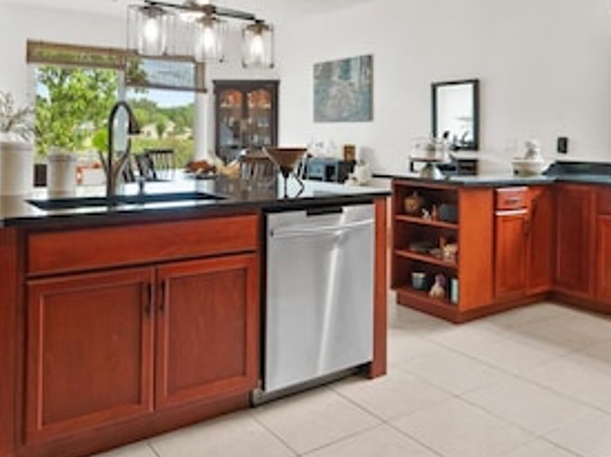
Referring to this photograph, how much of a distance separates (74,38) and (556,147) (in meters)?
5.69

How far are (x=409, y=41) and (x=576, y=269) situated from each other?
3039 mm

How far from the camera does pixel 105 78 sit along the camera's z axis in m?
7.06

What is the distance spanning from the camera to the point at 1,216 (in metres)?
1.92

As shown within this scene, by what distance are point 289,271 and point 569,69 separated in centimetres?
327

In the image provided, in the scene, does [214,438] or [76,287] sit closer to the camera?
[76,287]

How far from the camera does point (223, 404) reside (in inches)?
100

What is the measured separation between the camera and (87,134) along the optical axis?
6.88 metres

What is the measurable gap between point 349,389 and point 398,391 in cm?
23

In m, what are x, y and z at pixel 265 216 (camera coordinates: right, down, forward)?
(-0.17, -0.07, 2.43)

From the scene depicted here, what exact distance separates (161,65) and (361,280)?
5.68m

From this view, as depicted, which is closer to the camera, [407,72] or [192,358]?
[192,358]

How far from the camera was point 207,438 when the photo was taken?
2.39 meters

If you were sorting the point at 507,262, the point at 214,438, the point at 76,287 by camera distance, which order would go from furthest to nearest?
the point at 507,262
the point at 214,438
the point at 76,287

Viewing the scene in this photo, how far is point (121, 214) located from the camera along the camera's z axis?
206cm

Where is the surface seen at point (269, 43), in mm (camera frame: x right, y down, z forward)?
(-210, -1119, 3207)

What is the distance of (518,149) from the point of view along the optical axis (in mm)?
4825

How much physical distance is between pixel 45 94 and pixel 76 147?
2.57ft

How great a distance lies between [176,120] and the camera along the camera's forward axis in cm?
763

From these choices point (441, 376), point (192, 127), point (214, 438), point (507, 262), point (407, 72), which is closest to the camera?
point (214, 438)

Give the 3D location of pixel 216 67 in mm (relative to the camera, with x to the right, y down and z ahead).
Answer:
(-1267, -2350, 7801)

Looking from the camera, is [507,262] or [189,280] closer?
[189,280]

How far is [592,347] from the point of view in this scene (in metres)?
3.35
